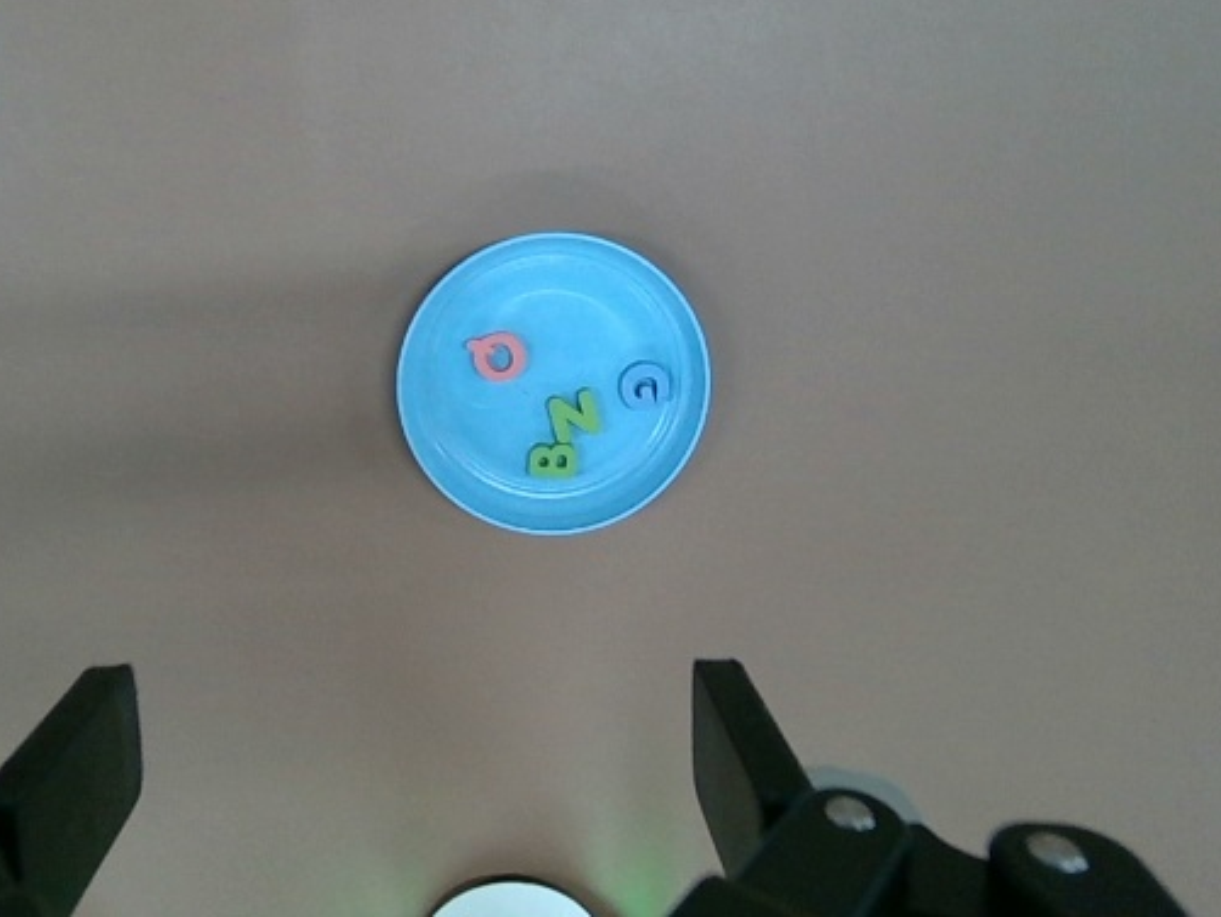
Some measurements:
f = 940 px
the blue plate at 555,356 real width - 20 cm
